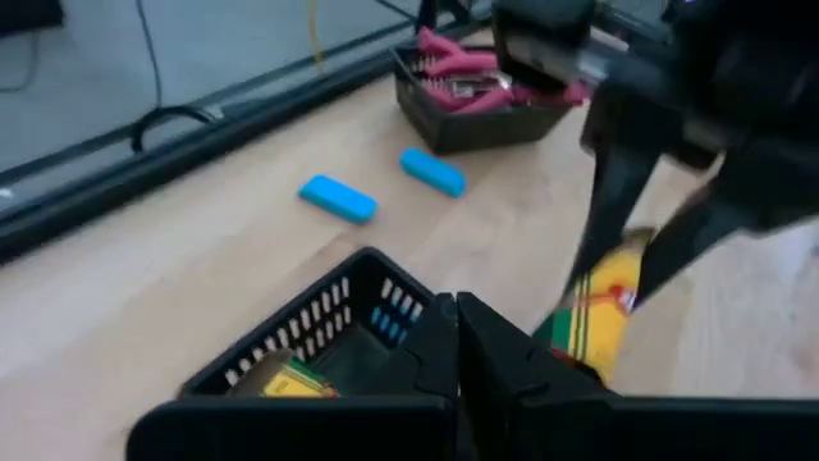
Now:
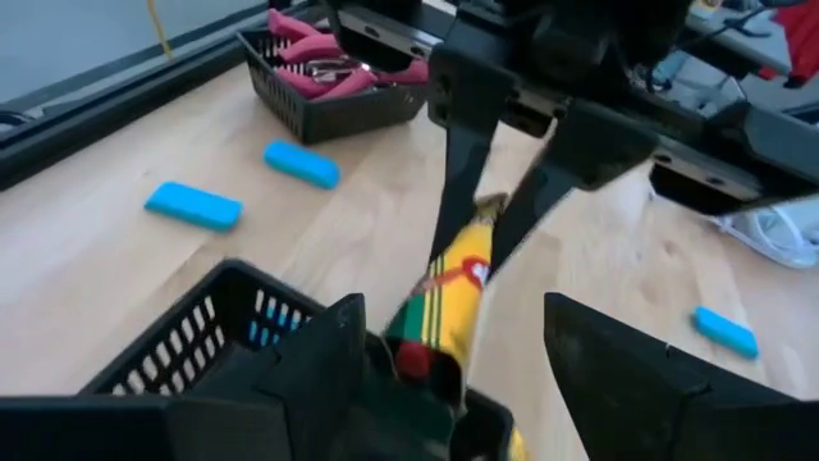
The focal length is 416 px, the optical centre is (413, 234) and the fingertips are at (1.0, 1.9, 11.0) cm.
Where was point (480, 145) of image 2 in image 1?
[637, 176]
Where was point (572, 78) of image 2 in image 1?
[753, 118]
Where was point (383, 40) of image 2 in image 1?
[547, 71]
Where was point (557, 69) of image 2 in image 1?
[737, 108]
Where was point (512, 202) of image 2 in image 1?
[660, 237]
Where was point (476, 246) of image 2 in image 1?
[624, 274]
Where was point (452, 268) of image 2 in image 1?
[599, 291]
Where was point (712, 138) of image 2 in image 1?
out of view
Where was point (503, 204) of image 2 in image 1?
[651, 237]
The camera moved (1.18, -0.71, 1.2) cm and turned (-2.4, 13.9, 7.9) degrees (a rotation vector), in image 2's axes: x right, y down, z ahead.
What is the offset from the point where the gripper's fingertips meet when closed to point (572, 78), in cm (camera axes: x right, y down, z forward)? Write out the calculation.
Same point in image 1: (753, 118)
Lens distortion: small, but there's too little parallax to triangulate reliably
Depth by eye ≈ 14.3 cm
Right of the camera = (x - centre x) · depth / focal length = (572 - 413) · 14.3 / 416 = 5.5 cm
Down from the camera = (y - centre y) · depth / focal length = (78 - 234) · 14.3 / 416 = -5.4 cm
Offset = (right, down, depth) - fingertips = (5.5, -5.4, 14.3) - (1.0, 1.9, 11.0) = (4.5, -7.3, 3.3) cm
Between the fingers? no
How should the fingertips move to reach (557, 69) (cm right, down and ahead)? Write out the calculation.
Same point in image 1: (737, 108)
Lens distortion: small, but there's too little parallax to triangulate reliably
Depth by eye ≈ 14.2 cm
Right of the camera = (x - centre x) · depth / focal length = (557 - 413) · 14.2 / 416 = 4.9 cm
Down from the camera = (y - centre y) · depth / focal length = (69 - 234) · 14.2 / 416 = -5.6 cm
Offset = (right, down, depth) - fingertips = (4.9, -5.6, 14.2) - (1.0, 1.9, 11.0) = (3.9, -7.5, 3.2) cm
Between the fingers? no
